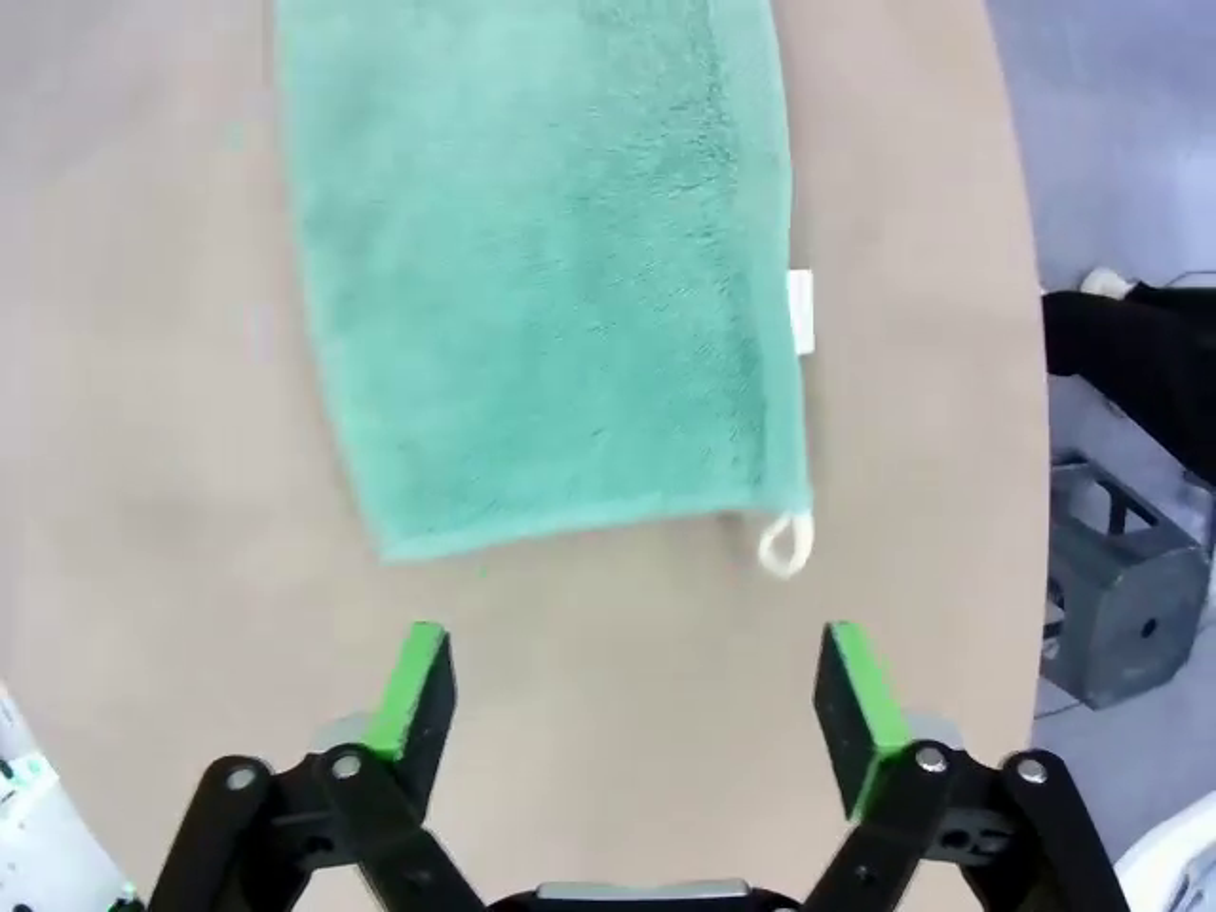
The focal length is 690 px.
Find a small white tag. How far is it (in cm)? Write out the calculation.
Pixel: (800, 284)
Edges: (799, 270), (802, 354)
Apparent size = sqrt((802 - 799)**2 + (354 - 270)**2) = 84 px
Actual size ~ 3.1 cm
Depth = focal length * actual size / apparent size = 690 * 3.1 / 84 = 25.5 cm
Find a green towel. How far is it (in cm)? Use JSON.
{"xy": [542, 185], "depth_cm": 22.9}
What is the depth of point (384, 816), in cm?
8.7
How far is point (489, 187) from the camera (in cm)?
22.9
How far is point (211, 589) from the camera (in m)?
0.276
